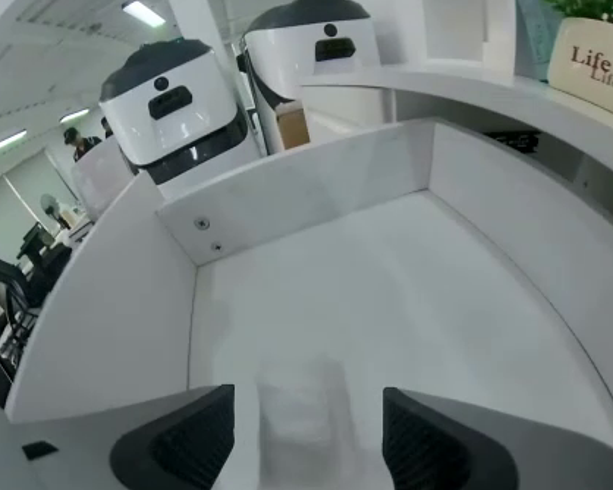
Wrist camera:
**Question:** What is the distance between pixel [333, 195] and pixel [236, 260], measured point to point (centimetres)?
**Answer:** 12.3 centimetres

**Question:** If I'm looking through this camera, how far away is pixel [138, 302] (centimetres)?
**Answer:** 13.6 centimetres

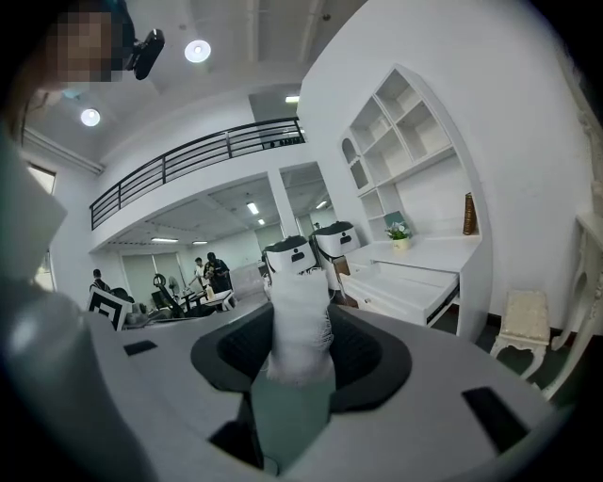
**Question:** What is the distance between pixel [188, 184] and pixel [283, 248], measured point to point (centimetres)?
**Answer:** 219.0 centimetres

**Question:** If I'm looking through this camera, how far away is pixel [237, 300] (centimetres)?
**Answer:** 180.9 centimetres

